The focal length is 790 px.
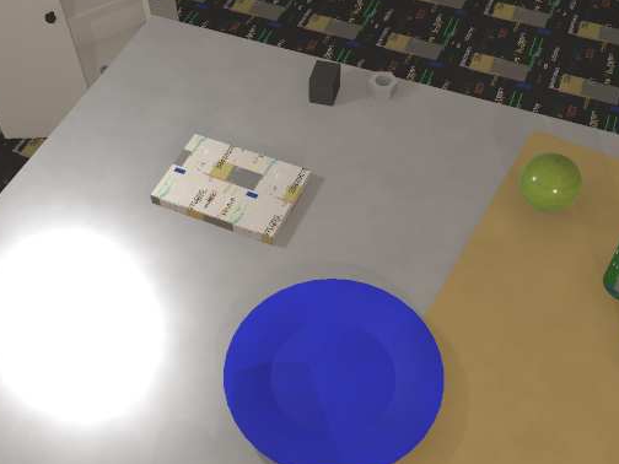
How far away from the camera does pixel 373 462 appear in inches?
32.26

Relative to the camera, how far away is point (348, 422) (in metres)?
0.858

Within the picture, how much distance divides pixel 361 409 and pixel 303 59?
593mm

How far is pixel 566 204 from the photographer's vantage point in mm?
995

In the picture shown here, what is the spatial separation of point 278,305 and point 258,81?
0.414 m

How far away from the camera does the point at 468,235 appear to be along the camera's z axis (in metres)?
1.017

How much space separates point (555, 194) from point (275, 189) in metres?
0.355

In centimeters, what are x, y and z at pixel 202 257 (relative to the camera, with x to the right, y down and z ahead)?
(-13.7, 3.2, 100.3)

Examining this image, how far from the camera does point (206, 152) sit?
109.0cm

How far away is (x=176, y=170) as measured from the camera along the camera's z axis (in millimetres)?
1072

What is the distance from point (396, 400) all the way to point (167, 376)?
261 millimetres

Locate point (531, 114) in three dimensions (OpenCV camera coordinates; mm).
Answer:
(320, -169, 1146)

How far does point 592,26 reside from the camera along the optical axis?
2.599 meters

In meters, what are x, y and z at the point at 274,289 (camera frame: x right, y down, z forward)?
(-0.043, 0.070, 0.972)

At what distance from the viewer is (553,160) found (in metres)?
0.994

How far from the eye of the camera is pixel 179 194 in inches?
41.15
